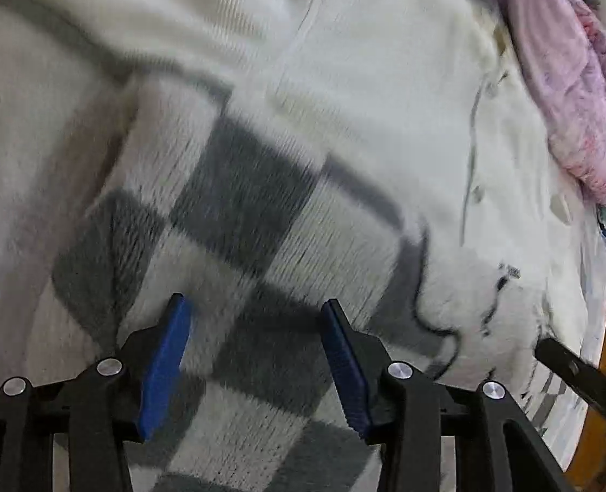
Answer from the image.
- Give a pixel on the white buttoned jacket, and its distance along the optical axis in centimetres.
- [363, 53], 20.7 cm
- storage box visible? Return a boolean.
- False
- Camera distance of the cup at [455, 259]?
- Can't see any cup.
